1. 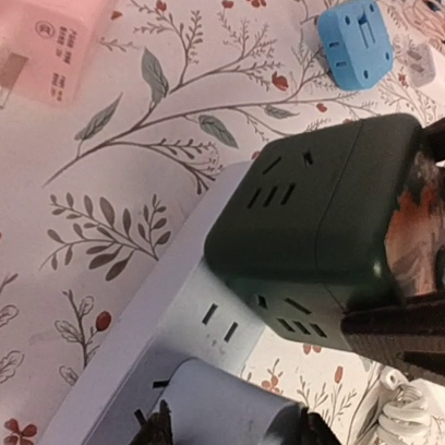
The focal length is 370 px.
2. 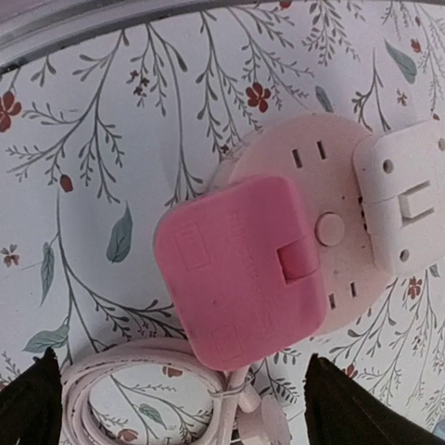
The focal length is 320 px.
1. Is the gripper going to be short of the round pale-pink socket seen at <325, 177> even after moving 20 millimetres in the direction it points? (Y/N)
Y.
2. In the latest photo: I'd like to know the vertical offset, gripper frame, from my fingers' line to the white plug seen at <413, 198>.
Up by 47 millimetres.
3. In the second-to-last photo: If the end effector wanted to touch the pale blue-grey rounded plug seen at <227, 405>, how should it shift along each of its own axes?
Left by 2 millimetres, up by 7 millimetres and forward by 3 millimetres.
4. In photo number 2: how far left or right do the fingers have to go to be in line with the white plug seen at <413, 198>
Right by 97 millimetres.
